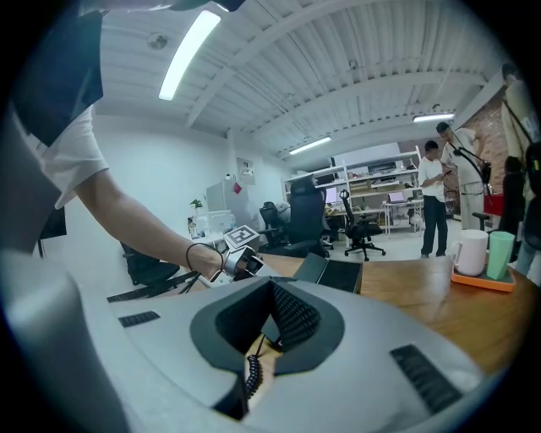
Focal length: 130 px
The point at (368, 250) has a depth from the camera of 1.9 meters.
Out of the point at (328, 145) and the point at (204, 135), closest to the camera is the point at (204, 135).
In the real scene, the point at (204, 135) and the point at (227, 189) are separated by 1.5 meters, point to point.
